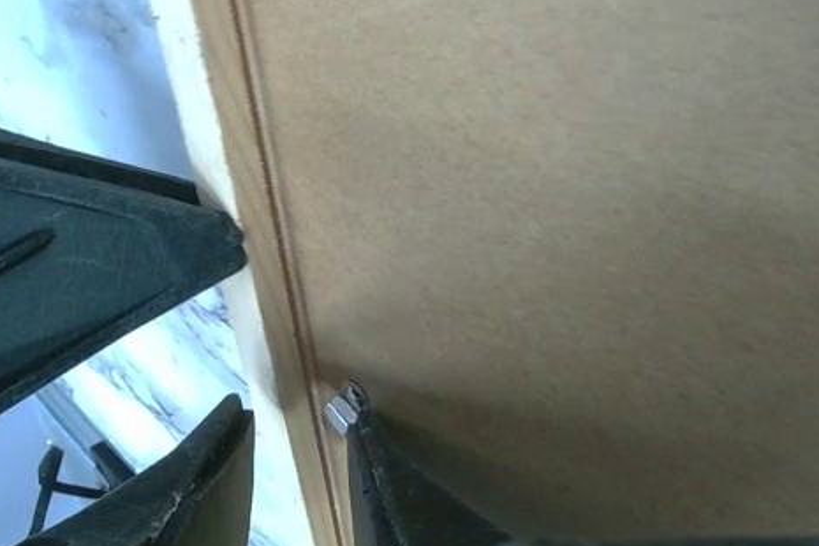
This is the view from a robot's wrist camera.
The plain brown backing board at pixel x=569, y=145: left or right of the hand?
right
